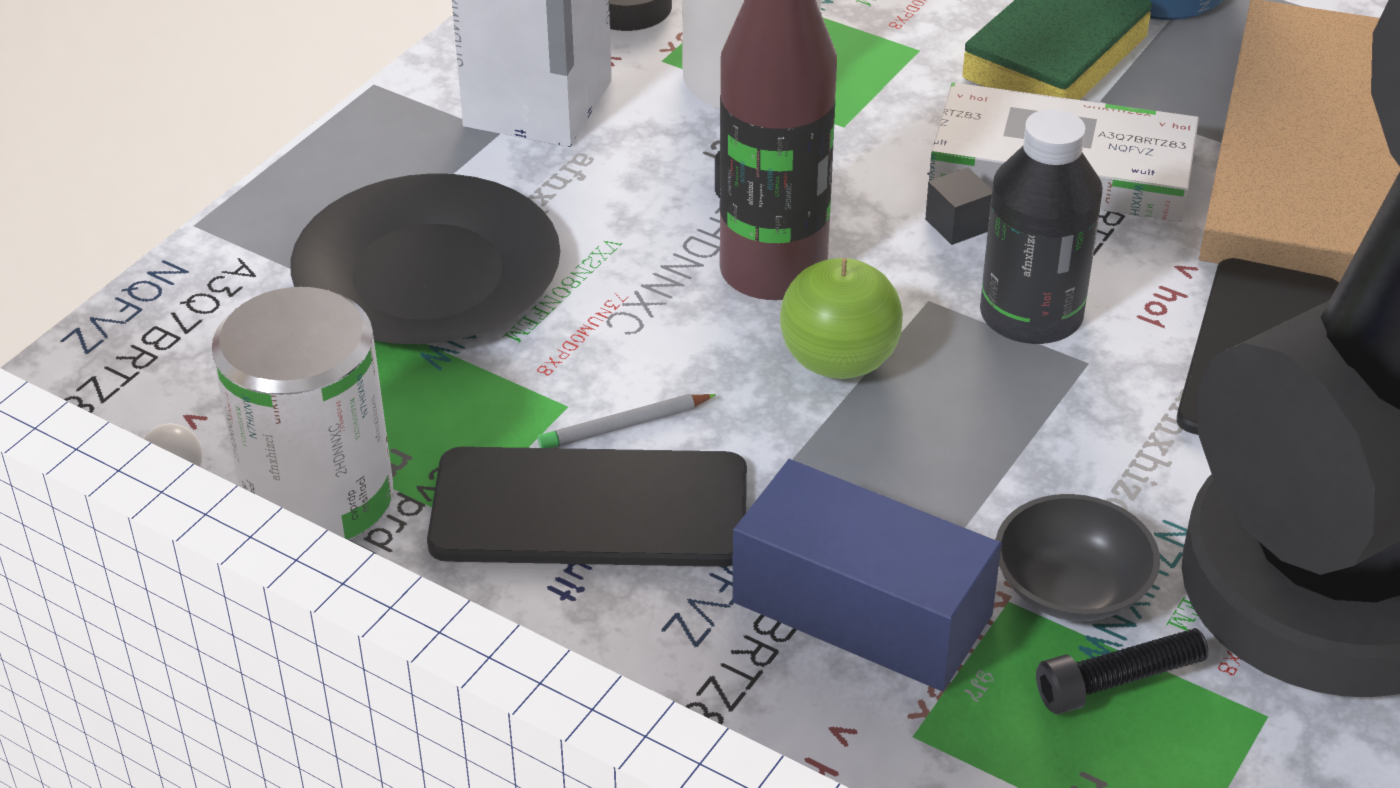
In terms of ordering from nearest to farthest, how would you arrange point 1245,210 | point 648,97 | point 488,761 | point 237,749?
point 488,761 → point 237,749 → point 1245,210 → point 648,97

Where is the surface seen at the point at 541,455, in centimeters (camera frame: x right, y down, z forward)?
(-7.9, 3.1, 112.9)

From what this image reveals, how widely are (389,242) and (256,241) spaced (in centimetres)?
7.6

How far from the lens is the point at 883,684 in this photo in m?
1.031

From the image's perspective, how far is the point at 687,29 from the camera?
134.8 cm

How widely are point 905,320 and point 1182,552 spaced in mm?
211

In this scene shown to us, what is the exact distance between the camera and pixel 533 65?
1.299 metres

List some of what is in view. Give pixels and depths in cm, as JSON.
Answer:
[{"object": "bowl", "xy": [1077, 556], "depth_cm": 108.3}, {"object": "box", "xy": [1114, 145], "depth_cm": 129.2}]

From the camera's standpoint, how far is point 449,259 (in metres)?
1.250

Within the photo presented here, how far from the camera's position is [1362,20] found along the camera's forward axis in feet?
4.551

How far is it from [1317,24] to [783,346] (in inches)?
16.96

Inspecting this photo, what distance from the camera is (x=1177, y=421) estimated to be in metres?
1.154

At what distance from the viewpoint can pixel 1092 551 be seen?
3.558ft

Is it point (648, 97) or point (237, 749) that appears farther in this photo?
point (648, 97)

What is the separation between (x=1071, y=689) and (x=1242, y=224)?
0.353 meters

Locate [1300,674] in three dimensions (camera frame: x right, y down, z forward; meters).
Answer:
(0.271, 0.127, 1.018)

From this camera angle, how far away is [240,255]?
1.259 meters

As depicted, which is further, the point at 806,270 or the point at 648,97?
the point at 648,97
